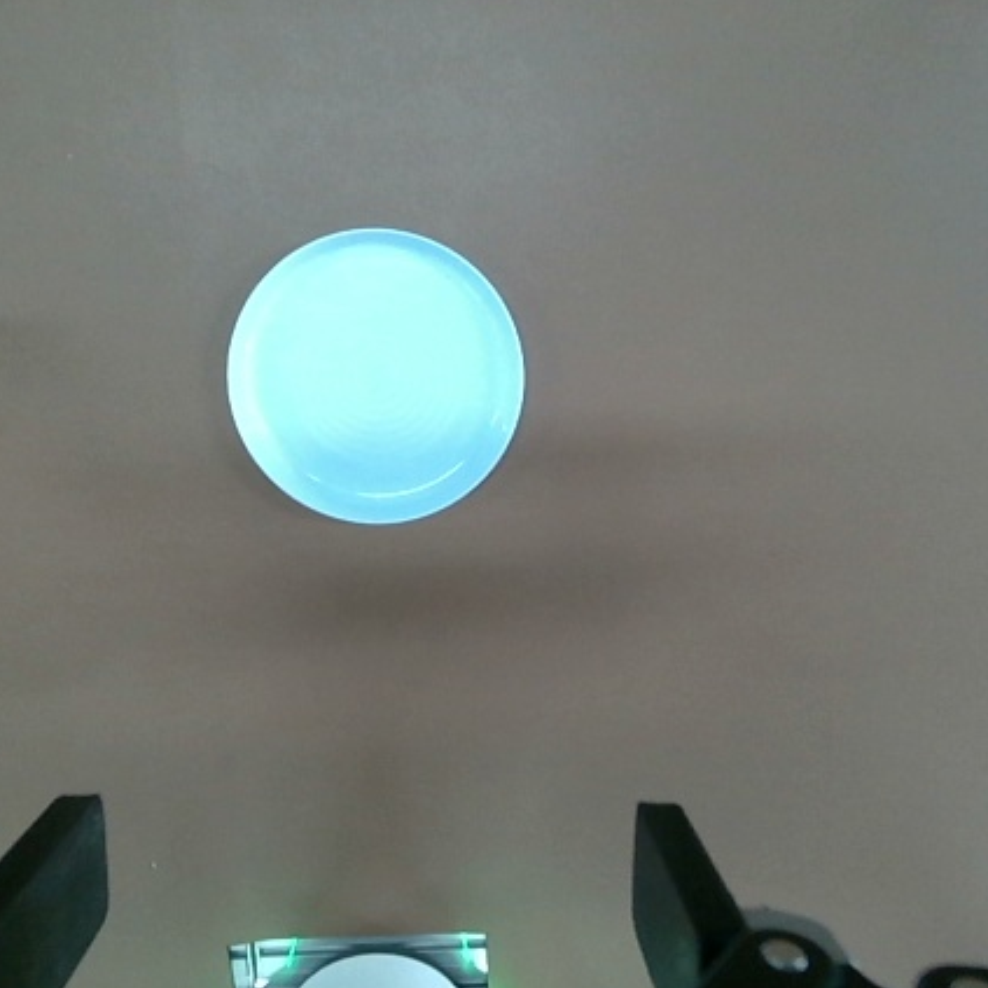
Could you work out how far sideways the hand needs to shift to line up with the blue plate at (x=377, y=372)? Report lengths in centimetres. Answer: 2.4 centimetres to the left, approximately.
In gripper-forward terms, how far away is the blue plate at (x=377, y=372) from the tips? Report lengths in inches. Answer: Around 16.8 inches to go.
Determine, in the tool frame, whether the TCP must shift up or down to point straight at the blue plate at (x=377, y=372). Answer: Shift up.
